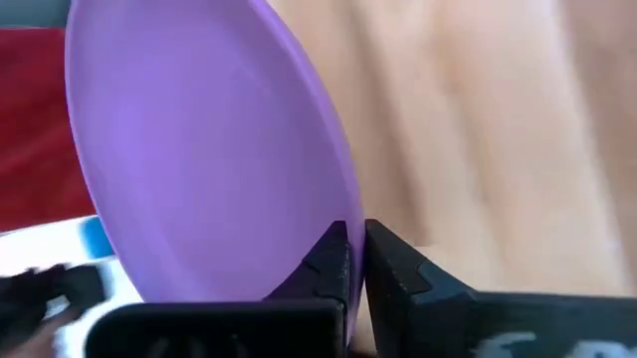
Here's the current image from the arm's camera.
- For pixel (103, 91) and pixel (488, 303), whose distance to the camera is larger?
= pixel (103, 91)
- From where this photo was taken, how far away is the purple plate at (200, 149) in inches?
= 6.0
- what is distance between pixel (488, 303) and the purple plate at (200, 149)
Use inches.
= 5.6
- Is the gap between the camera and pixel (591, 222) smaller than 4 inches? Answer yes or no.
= No
